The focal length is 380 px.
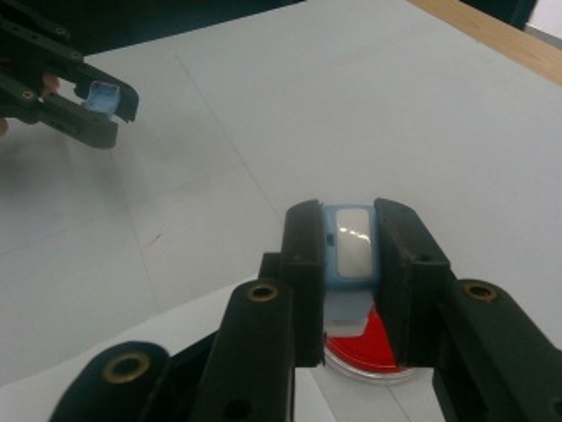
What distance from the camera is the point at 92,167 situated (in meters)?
0.317

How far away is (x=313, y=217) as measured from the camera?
0.094 meters

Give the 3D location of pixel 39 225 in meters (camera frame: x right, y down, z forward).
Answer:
(-0.169, 0.011, 0.283)

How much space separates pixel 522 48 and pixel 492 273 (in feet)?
1.084

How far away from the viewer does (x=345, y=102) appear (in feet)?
1.131

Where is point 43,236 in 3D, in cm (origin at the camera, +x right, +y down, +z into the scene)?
(-16.3, 1.8, 27.6)

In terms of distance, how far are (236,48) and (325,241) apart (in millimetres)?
387

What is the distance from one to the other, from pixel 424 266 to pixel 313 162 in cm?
23.2

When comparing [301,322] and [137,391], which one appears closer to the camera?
[137,391]

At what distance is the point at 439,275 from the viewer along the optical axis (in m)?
0.072

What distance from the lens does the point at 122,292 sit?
24.1 cm

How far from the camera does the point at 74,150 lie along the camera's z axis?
0.334 m

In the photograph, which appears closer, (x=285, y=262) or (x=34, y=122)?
(x=285, y=262)

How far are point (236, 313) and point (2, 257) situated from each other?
0.268 m

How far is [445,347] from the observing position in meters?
0.071

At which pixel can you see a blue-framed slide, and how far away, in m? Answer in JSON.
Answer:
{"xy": [350, 245], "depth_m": 0.092}

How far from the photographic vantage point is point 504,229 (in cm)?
24.0

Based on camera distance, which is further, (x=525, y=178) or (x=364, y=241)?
(x=525, y=178)
